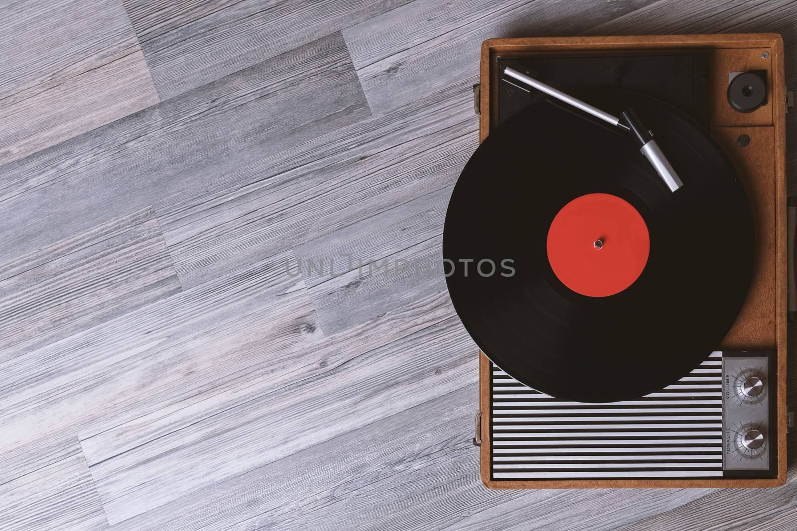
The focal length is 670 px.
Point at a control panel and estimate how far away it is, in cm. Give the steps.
Position in the image: (747, 413)
Edge pixels: (747, 351), (747, 475)
Size in the image = 475 - 351 = 124 px
Actual size ≈ 12.2 cm
Depth = focal length * actual size / size in the image = 670 * 12.2 / 124 = 65.9 cm
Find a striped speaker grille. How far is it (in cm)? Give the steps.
Position in the image: (609, 431)
Edge pixels: (491, 436), (721, 427)
Size in the image = sqrt((721 - 491)^2 + (436 - 427)^2) = 230 px
Actual size ≈ 22.7 cm
Depth = focal length * actual size / size in the image = 670 * 22.7 / 230 = 66.1 cm
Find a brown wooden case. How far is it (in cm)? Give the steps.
Position in the image: (756, 186)
Edge pixels: (689, 37), (709, 485)
Size in the image = sqrt((709 - 689)^2 + (485 - 37)^2) = 448 px
Actual size ≈ 44.3 cm
Depth = focal length * actual size / size in the image = 670 * 44.3 / 448 = 66.3 cm
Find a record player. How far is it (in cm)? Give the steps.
Position in the image: (653, 273)
Edge pixels: (628, 37), (628, 486)
Size in the image = 486 - 37 = 449 px
Actual size ≈ 43.7 cm
Depth = focal length * actual size / size in the image = 670 * 43.7 / 449 = 65.2 cm
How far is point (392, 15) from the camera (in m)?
0.77
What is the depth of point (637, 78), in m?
0.66
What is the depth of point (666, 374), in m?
0.63
